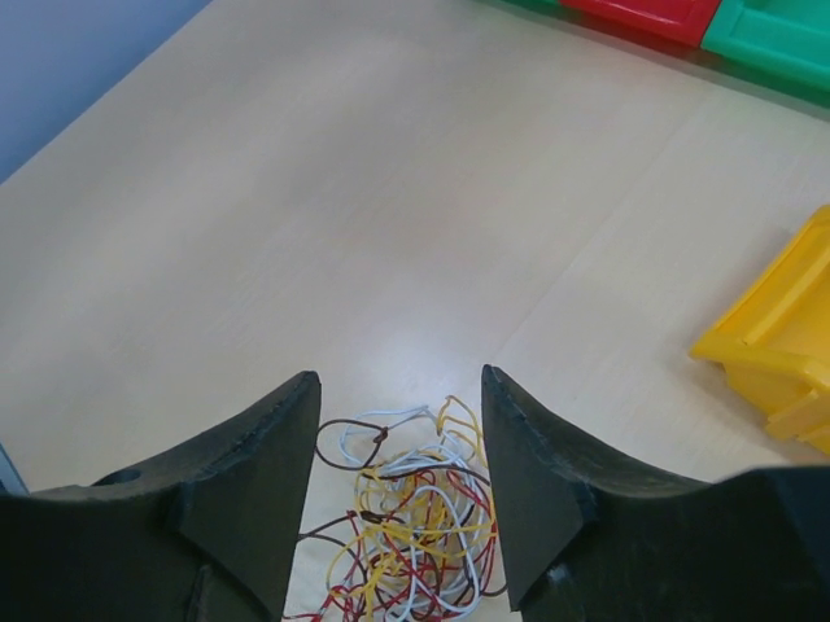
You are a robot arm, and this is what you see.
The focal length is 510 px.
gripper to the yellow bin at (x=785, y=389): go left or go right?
Right.
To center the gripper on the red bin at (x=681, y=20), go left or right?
Right.
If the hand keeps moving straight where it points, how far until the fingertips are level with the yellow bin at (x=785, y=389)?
Approximately 40 mm.
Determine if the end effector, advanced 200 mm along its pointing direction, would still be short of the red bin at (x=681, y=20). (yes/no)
Yes.
